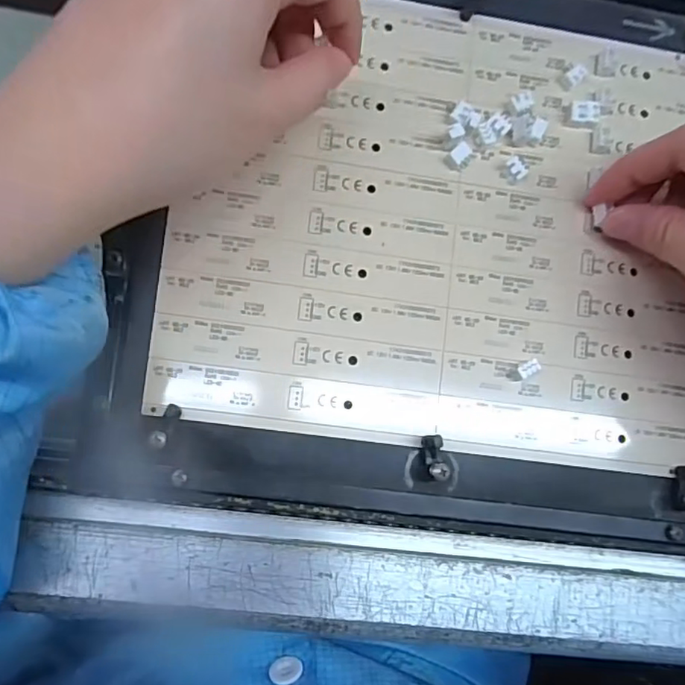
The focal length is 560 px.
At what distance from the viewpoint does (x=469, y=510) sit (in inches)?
9.56

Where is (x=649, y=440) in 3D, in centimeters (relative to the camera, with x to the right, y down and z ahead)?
(14.4, 4.7, 27.2)

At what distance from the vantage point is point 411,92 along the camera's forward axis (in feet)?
0.941

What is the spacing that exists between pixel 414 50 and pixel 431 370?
15.2cm

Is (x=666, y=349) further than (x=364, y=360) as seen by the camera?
Yes

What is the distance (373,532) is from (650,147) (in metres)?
0.197

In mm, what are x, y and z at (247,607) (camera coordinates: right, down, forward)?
(-39, 109, 217)

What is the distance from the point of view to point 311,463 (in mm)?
247

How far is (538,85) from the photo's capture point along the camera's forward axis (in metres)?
0.299

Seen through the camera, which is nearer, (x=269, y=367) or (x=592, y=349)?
(x=269, y=367)

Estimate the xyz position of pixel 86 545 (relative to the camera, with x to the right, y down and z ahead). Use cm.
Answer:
(-10.3, 8.1, 21.1)

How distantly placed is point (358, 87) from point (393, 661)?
38.9 centimetres

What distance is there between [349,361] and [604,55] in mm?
197

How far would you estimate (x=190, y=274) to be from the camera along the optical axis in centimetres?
25.1

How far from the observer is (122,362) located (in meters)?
0.238

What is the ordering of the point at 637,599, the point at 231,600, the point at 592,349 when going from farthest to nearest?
the point at 592,349
the point at 637,599
the point at 231,600

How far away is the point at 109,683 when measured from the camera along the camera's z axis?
0.284 meters

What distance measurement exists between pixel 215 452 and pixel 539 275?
0.561ft

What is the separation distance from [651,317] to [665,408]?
44 millimetres

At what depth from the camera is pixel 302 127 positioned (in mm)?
273

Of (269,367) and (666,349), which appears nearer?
(269,367)

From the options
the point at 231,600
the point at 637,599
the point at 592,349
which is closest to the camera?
the point at 231,600

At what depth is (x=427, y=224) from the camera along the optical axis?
10.82 inches
